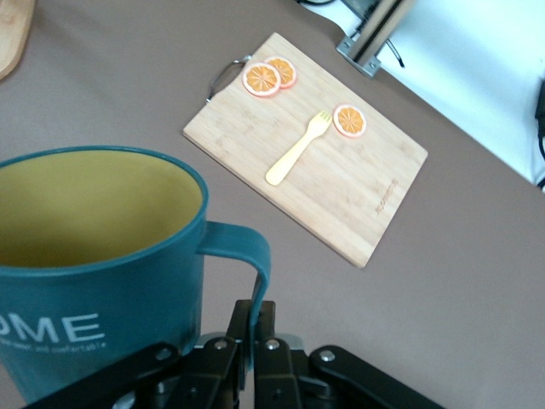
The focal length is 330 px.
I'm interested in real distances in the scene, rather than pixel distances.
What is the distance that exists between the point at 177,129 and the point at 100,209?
363mm

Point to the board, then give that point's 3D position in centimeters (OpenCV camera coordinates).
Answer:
[341,184], at (10.1, -3.6, 50.8)

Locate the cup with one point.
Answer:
[94, 263]

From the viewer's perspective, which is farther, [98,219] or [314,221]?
[314,221]

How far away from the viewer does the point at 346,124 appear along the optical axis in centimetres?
53.1

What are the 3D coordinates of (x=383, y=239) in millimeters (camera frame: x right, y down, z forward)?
(172, 50, 523)

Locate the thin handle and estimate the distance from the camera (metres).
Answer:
(253, 256), 0.119 metres

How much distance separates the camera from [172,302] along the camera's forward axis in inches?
4.47

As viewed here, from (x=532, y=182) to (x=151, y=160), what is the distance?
73.5cm

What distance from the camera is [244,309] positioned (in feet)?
0.499

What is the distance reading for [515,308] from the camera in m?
0.555

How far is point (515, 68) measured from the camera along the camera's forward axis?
0.703 metres

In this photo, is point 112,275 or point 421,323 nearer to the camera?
point 112,275

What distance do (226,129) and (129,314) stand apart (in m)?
0.409

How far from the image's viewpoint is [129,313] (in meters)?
0.102

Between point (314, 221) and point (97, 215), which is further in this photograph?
point (314, 221)

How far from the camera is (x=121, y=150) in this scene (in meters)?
0.137

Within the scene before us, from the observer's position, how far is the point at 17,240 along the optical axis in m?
0.138

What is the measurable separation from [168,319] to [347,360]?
0.063 metres

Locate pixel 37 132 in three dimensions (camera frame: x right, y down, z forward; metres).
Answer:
(-0.318, -0.101, 0.436)
